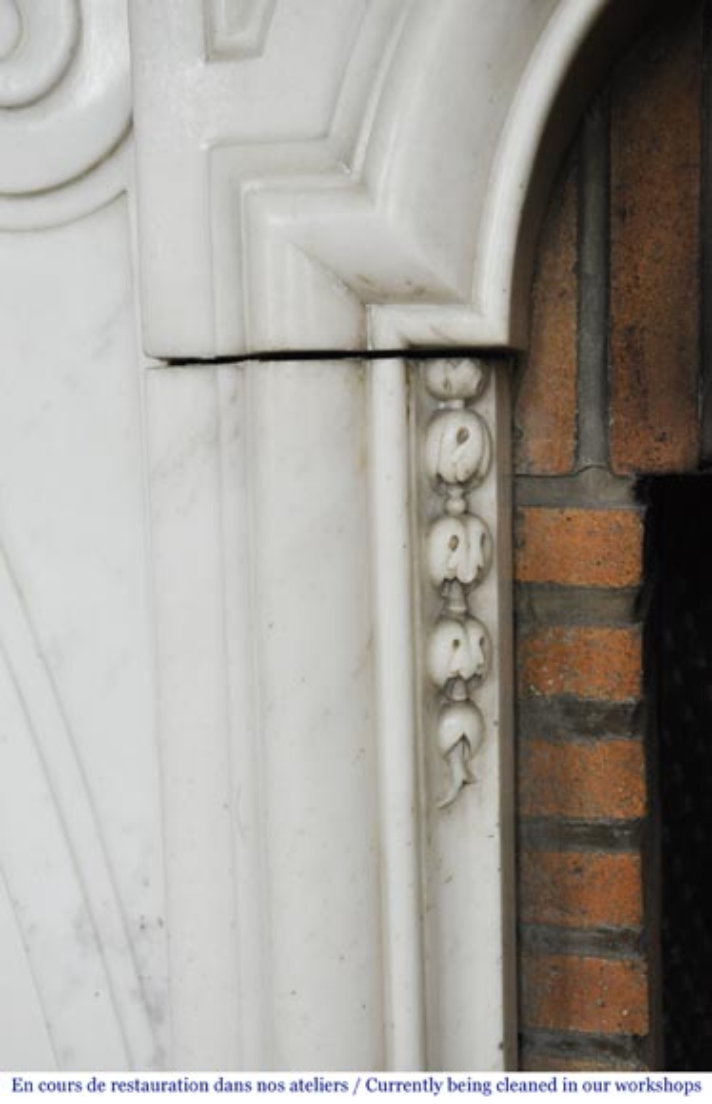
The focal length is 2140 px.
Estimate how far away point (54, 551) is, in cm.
109.4
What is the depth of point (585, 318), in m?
1.043
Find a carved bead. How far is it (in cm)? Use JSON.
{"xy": [457, 448], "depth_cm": 101.2}
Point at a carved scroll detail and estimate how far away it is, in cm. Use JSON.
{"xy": [459, 562], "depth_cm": 101.7}
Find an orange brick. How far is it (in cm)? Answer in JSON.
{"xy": [653, 254], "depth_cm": 103.2}
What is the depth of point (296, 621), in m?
1.006
